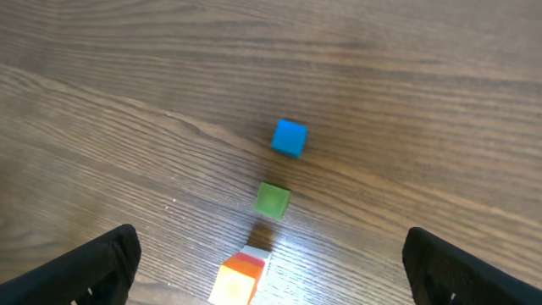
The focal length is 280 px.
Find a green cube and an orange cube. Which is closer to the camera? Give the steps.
Green cube: pixel (273, 201), depth ≈ 24.0 cm
Orange cube: pixel (244, 270), depth ≈ 19.4 cm
Comparison: 19.4 < 24.0
Closer to the camera: orange cube
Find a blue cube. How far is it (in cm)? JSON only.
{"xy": [289, 138], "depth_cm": 24.5}
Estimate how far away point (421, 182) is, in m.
0.252
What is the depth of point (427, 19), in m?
0.273
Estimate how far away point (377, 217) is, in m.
0.252
